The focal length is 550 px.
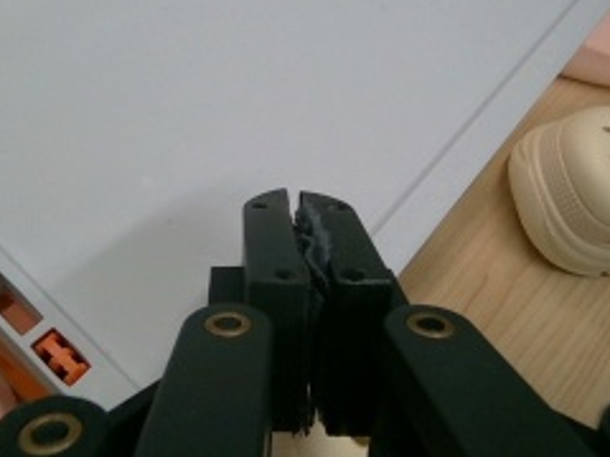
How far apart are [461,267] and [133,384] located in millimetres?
278

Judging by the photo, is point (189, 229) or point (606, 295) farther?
point (606, 295)

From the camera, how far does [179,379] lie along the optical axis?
0.199ft

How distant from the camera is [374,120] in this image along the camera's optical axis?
5.48 inches

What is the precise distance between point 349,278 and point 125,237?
1.88 inches

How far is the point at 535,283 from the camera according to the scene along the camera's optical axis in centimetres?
35.5

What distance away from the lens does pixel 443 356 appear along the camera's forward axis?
0.068 metres

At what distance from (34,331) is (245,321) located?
43 millimetres

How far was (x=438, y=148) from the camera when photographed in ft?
0.465

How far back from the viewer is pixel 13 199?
0.099 metres

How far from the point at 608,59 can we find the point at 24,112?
453mm

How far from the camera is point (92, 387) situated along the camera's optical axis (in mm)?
88

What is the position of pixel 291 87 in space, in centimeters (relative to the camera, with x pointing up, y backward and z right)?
(3.4, -13.6, -0.4)

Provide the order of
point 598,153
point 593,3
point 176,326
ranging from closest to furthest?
point 176,326 → point 593,3 → point 598,153

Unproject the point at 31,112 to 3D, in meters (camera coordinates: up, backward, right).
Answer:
(0.024, -0.109, -0.057)

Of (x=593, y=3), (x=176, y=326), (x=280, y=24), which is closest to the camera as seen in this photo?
(x=176, y=326)

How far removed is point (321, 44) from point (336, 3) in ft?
0.057

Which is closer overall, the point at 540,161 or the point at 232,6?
the point at 232,6

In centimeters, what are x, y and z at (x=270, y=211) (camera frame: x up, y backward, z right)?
(0.3, -9.5, -0.6)

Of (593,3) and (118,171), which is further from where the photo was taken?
(593,3)

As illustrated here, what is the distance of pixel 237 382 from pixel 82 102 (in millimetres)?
80

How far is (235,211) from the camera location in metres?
0.112

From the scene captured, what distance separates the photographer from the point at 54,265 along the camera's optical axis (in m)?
0.097
